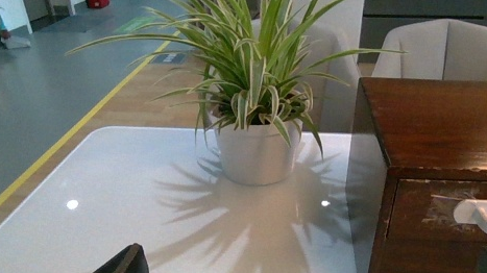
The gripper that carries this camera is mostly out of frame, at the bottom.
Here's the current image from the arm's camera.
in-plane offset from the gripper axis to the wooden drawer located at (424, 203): 0.148 meters to the right; 0.167 meters down.
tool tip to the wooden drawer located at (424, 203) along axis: 0.268 meters.
